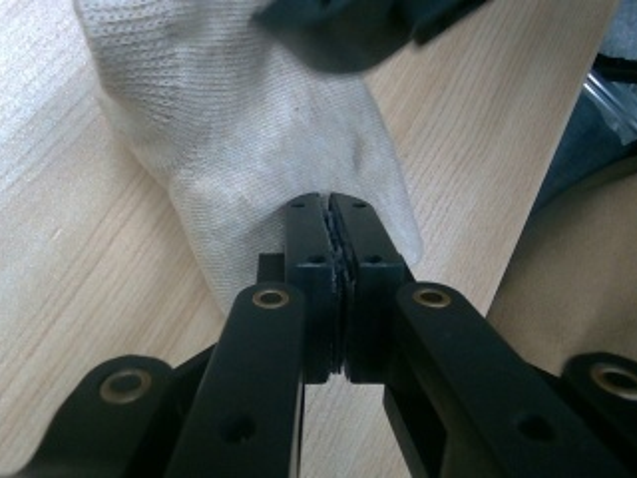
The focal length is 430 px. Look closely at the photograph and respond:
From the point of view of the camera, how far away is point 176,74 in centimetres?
6.9

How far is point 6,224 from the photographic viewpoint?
0.098 metres

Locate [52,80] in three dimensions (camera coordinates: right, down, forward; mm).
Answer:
(-67, -40, 105)

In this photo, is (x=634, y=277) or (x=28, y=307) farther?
(x=634, y=277)

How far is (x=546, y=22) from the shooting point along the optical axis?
0.563 feet

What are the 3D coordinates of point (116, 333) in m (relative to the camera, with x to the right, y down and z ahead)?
(-0.051, 0.024, 0.105)

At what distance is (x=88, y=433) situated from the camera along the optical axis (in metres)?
0.048

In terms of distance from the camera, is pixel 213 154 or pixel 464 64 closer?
pixel 213 154

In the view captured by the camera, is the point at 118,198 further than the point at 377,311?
Yes

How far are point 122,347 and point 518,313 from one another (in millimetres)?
147

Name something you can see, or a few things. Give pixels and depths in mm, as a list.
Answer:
- white sock (249,150): 90 mm

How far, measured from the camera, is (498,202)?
6.08 inches

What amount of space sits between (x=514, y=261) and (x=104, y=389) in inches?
6.92

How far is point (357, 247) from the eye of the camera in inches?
3.05

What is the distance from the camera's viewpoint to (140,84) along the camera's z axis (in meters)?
0.067

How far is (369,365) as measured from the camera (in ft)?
0.259

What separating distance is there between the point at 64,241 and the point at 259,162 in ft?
0.177

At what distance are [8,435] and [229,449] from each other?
85mm
